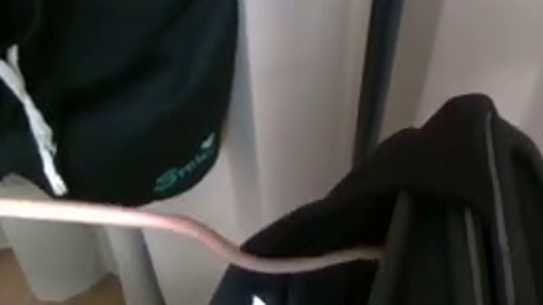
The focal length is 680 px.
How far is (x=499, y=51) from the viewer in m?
0.642

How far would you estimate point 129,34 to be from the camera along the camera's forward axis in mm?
658

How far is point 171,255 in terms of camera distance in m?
1.145

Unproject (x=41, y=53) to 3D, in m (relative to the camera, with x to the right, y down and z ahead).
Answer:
(-0.186, -0.082, 0.624)

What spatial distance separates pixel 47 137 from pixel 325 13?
27.7cm

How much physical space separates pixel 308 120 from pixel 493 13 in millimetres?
267

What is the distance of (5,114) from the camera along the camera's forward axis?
0.639m

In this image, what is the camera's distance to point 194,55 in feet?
2.298

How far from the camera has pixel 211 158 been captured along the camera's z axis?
2.766ft

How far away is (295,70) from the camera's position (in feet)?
2.444

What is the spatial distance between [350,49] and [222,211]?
40.0cm

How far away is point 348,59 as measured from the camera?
0.715 meters

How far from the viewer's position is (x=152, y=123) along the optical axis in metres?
0.722

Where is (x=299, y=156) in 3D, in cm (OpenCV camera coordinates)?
(3.8, 0.6, 84.9)

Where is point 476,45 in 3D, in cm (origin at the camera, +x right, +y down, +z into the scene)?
(19.7, -10.4, 63.6)
